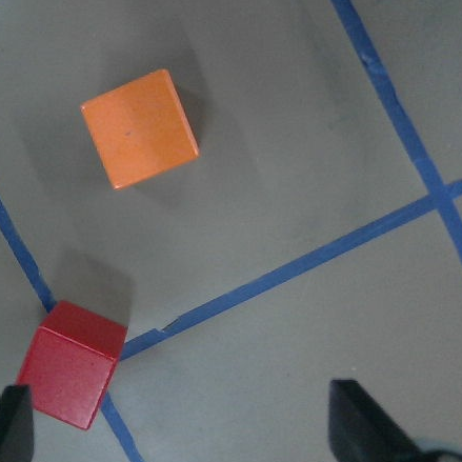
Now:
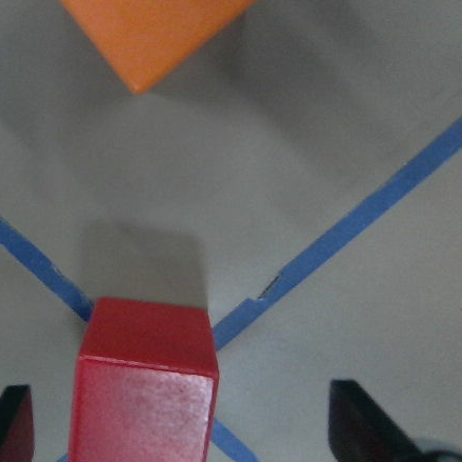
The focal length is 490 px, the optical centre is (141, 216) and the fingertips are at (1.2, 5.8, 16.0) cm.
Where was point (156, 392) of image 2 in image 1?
[78, 360]
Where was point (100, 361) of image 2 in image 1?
[51, 332]
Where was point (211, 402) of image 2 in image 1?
[108, 377]
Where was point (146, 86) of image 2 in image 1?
[122, 187]
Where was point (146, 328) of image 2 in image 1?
[84, 324]
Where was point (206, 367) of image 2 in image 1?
[111, 354]
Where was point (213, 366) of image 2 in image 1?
[115, 355]
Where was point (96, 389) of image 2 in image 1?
[42, 349]
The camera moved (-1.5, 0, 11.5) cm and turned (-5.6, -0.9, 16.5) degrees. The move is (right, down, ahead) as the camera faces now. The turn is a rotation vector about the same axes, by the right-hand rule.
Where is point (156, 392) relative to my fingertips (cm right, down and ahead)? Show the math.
Same point in image 1: (78, 360)
Lens distortion: small
Without the rotation = (78, 360) rotated by (5.6, 0.9, -16.5) degrees = (123, 320)
Shift in y = 320 - 392 = -72 px
Pixels from centre = 320 - 216 = 104 px
Depth = (focal length * move down - pixels from centre * move ahead) / shift = (490 * 0 - 104 * 11.5) / (-72) = (0 - 1196) / (-72) = -1196 / (-72) = 16.6 cm
Right of the camera = (x - centre x) * depth / focal length = (156 - 141) * 16.6 / 490 = 0.5 cm
Down from the camera = (y - centre y) * depth / focal length = (392 - 216) * 16.6 / 490 = 6.0 cm
From the fingertips = (right, down, depth) - fingertips = (0.5, 6.0, 16.6) - (1.2, 5.8, 16.0) = (-0.7, 0.2, 0.6) cm
Between the fingers? maybe
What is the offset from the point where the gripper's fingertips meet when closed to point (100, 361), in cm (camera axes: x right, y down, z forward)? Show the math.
Same point in image 1: (51, 332)
Lens distortion: small
Without the rotation = (51, 332) rotated by (5.6, 0.9, -16.5) degrees = (90, 302)
Shift in y = 302 - 361 = -59 px
Pixels from centre = 302 - 216 = 86 px
Depth = (focal length * move down - pixels from centre * move ahead) / shift = (490 * 0 - 86 * 11.5) / (-59) = (0 - 989) / (-59) = -989 / (-59) = 16.8 cm
Right of the camera = (x - centre x) * depth / focal length = (100 - 141) * 16.8 / 490 = -1.4 cm
Down from the camera = (y - centre y) * depth / focal length = (361 - 216) * 16.8 / 490 = 5.0 cm
From the fingertips = (right, down, depth) - fingertips = (-1.4, 5.0, 16.8) - (1.2, 5.8, 16.0) = (-2.6, -0.8, 0.8) cm
Between the fingers? maybe
